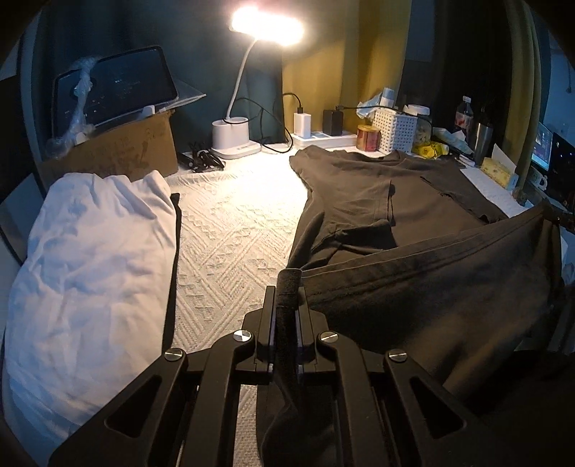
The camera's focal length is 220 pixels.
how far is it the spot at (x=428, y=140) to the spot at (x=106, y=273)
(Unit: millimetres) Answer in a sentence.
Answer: Taking depth into account, the spot at (x=428, y=140) and the spot at (x=106, y=273) are 747 mm apart.
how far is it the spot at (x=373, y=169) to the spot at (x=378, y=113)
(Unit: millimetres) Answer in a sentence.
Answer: Taking depth into account, the spot at (x=373, y=169) and the spot at (x=378, y=113) are 217 mm apart.
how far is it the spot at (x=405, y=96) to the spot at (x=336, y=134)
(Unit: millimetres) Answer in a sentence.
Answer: Taking depth into account, the spot at (x=405, y=96) and the spot at (x=336, y=134) are 466 mm apart.
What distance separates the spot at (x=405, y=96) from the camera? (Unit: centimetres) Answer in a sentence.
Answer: Seen from the camera, the spot at (x=405, y=96) lies at a depth of 64.9 cm.
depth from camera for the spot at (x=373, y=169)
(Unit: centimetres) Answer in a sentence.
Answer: Seen from the camera, the spot at (x=373, y=169) lies at a depth of 39.6 cm.
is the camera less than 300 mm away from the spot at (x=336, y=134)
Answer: no
